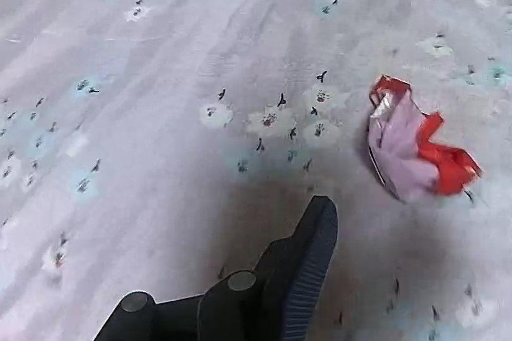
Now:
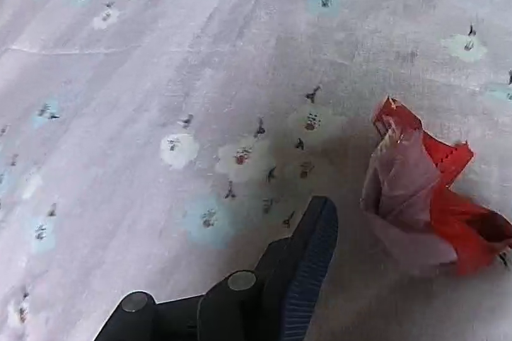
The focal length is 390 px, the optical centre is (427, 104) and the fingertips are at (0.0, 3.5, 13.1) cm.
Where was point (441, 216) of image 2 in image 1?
[427, 147]
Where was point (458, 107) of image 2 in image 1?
[430, 89]
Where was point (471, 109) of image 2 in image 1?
[440, 90]
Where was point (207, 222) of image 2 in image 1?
[241, 168]
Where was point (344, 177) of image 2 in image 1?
[348, 136]
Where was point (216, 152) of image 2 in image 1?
[247, 117]
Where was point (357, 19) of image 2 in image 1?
[351, 23]
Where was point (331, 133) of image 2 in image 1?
[337, 104]
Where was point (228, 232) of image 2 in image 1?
[259, 175]
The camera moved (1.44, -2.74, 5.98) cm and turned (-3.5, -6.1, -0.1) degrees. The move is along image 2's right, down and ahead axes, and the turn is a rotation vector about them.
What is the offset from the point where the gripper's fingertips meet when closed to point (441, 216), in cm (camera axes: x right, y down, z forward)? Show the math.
Same point in image 1: (427, 147)
Lens distortion: small
Corrected for the turn = (427, 147) rotated by (3.5, 6.1, 0.1) degrees = (469, 123)
Disparity in y = 123 - 216 = -93 px
Pixels from centre = 123 - 104 = 19 px
Depth = (focal length * move down - pixels from centre * move ahead) / disparity = (390 * (-2.74) - 19 * 5.98) / (-93) = (-1068.6 - 113.62) / (-93) = -1182.22 / (-93) = 12.7 cm
Right of the camera ~ 0.5 cm
Down from the camera ~ 3.8 cm
Offset = (right, down, depth) - fingertips = (0.5, 3.8, 12.7) - (0.0, 3.5, 13.1) = (0.5, 0.3, -0.4) cm
Between the fingers? yes
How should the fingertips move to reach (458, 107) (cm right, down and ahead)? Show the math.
Same point in image 1: (430, 89)
Lens distortion: small
Corrected for the turn = (430, 89) rotated by (3.5, 6.1, 0.1) degrees = (472, 65)
Disparity in y = 65 - 107 = -42 px
Pixels from centre = 65 - 104 = -39 px
Depth = (focal length * move down - pixels from centre * move ahead) / disparity = (390 * (-2.74) - (-39) * 5.98) / (-42) = (-1068.6 - (-233.22)) / (-42) = -835.38 / (-42) = 19.9 cm
Right of the camera = (x - centre x) * depth / focal length = (458 - 427) * 19.9 / 390 = 1.6 cm
Down from the camera = (y - centre y) * depth / focal length = (107 - 104) * 19.9 / 390 = 0.2 cm
Offset = (right, down, depth) - fingertips = (1.6, 0.2, 19.9) - (0.0, 3.5, 13.1) = (1.6, -3.3, 6.8) cm
Between the fingers? no
